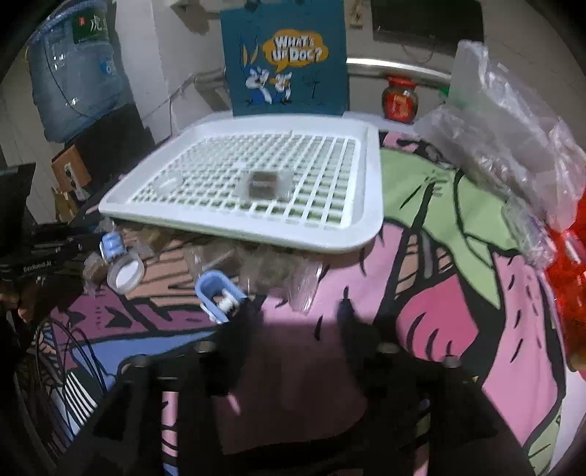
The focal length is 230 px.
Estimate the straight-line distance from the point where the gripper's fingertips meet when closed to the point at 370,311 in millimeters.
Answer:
48

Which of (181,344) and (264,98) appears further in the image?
(264,98)

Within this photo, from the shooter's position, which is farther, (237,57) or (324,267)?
(237,57)

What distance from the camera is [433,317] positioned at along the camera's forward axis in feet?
0.40

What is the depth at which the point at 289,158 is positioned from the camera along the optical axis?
0.26 meters

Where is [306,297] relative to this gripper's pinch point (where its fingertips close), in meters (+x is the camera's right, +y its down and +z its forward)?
(0.007, -0.003, 0.016)

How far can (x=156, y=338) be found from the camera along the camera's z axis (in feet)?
0.42

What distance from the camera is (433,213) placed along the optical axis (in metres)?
0.19

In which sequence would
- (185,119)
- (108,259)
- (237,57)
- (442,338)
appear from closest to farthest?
1. (442,338)
2. (108,259)
3. (237,57)
4. (185,119)

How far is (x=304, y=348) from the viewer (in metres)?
0.12

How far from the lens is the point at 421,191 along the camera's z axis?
21.4cm

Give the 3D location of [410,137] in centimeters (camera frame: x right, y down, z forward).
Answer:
(19.7, -18.5, 31.5)

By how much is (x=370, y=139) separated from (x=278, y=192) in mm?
137

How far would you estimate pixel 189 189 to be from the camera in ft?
0.76

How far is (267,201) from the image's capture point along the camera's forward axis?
7.82 inches

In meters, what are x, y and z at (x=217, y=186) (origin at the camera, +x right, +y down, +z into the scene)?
(-0.085, -0.065, 0.232)

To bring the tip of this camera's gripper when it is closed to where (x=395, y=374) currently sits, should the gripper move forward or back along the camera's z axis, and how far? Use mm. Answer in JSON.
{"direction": "back", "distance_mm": 67}

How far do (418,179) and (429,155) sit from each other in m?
0.09

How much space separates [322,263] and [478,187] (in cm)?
24.6

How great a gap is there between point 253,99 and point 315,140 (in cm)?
25.9

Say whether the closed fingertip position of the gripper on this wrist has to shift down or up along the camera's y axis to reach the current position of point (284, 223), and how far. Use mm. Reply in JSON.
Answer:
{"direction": "up", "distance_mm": 50}

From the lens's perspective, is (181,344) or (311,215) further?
(311,215)

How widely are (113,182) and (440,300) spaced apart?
1.692 ft

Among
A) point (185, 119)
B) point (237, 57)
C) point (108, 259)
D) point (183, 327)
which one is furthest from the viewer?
point (185, 119)

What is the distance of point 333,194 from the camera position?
201 millimetres

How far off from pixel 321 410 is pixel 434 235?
0.536 feet

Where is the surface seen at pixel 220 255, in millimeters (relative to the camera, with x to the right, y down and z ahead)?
(-52, 6, 151)
